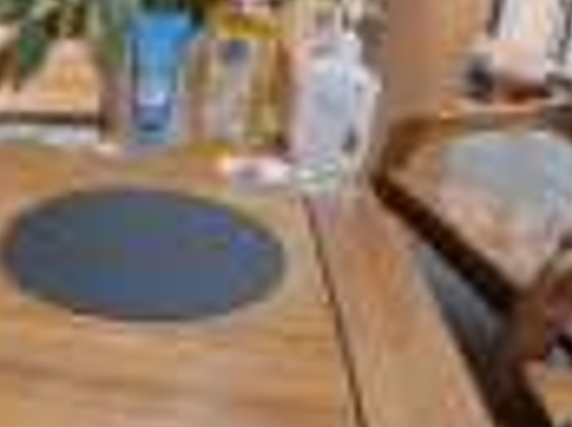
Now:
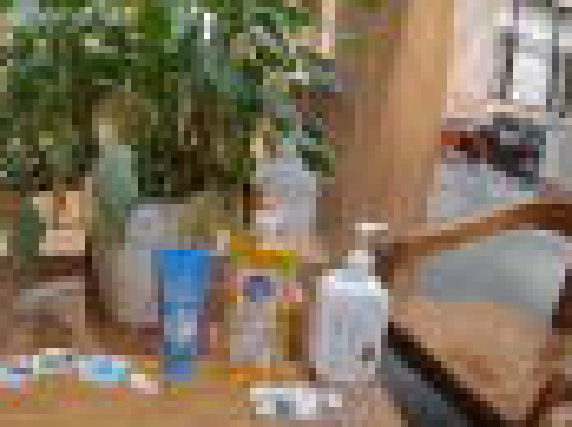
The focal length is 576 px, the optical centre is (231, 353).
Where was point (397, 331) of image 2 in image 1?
[411, 201]
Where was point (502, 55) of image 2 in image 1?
[563, 18]
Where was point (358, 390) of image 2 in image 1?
[338, 177]
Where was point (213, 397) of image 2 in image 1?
[178, 162]
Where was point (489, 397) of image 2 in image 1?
[500, 261]
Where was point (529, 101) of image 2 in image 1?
out of view
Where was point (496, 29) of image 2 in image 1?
out of view
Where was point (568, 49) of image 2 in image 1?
out of view
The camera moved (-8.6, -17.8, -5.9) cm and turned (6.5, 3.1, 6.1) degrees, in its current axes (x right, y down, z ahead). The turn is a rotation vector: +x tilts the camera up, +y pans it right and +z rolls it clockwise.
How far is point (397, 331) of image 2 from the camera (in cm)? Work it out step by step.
In image 1: (411, 201)
Lens distortion: too large to triangulate
Estimated depth: about 127.4 cm
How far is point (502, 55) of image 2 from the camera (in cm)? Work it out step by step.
In image 1: (563, 18)
Lens distortion: too large to triangulate
Estimated depth: about 536.5 cm
